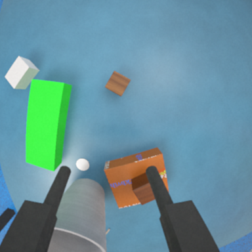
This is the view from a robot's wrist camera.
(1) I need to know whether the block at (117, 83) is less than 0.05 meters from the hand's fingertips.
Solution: no
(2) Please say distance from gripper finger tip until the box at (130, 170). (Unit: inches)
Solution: Roughly 2.1 inches.
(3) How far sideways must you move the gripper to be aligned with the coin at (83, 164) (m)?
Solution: From here, 0.038 meters to the left.
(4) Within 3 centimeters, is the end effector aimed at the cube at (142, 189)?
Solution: no
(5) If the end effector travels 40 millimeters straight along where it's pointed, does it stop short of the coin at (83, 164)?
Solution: yes
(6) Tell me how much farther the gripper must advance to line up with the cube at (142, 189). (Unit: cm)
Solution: 0.7 centimeters in the pointing direction.
